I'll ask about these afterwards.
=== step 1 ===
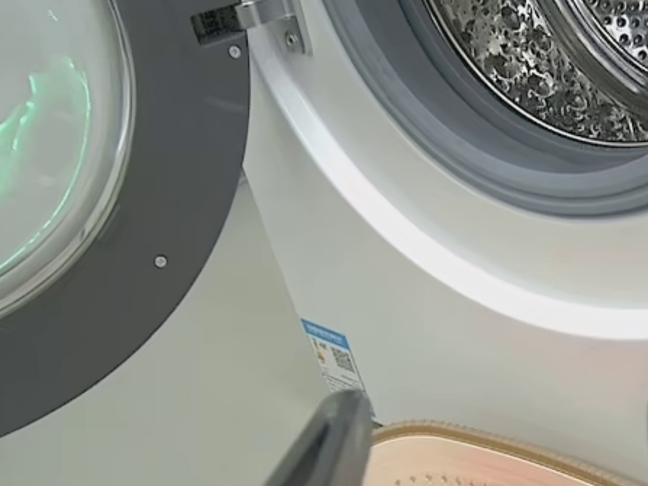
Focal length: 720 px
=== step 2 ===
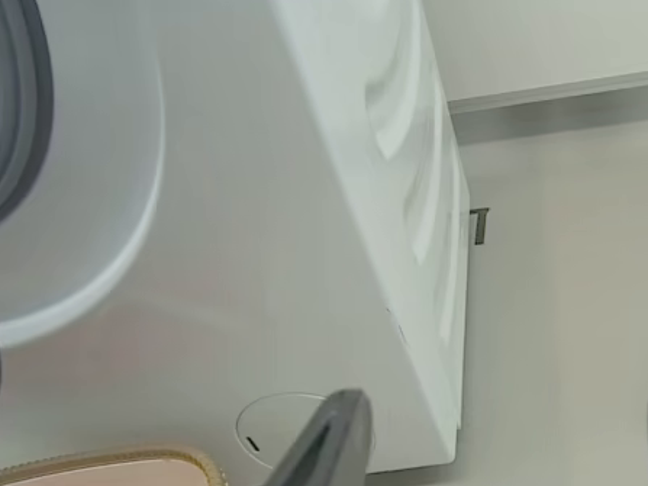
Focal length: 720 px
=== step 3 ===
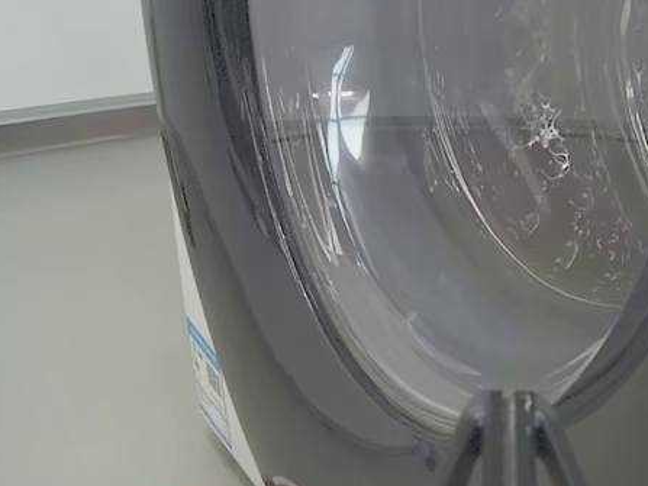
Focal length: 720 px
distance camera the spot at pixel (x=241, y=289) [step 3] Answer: Looks like 373 millimetres.
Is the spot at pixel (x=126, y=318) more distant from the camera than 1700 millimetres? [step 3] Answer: no
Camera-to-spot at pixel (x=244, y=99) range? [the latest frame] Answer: About 368 millimetres from the camera.
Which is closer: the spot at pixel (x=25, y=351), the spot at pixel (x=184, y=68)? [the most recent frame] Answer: The spot at pixel (x=184, y=68) is closer.
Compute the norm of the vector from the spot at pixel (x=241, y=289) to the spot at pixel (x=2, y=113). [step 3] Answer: Around 798 millimetres.
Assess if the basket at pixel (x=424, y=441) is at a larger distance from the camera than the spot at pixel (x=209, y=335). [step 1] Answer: no
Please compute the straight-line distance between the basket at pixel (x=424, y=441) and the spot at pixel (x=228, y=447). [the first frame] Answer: About 318 millimetres, straight-line.
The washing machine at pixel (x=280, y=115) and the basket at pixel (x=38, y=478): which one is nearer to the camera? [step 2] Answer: The washing machine is nearer the lens.
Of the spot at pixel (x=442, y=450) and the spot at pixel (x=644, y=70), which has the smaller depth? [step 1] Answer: Looks like the spot at pixel (x=442, y=450).
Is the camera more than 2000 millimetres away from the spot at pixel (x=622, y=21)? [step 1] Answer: no
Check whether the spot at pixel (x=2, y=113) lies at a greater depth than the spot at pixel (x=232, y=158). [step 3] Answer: yes
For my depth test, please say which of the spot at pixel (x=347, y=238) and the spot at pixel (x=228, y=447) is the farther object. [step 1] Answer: The farther one is the spot at pixel (x=228, y=447).
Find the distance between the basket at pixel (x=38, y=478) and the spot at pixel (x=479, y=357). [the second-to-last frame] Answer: 383 millimetres or so.
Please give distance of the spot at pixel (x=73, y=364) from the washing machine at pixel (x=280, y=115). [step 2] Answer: The distance is about 255 millimetres.
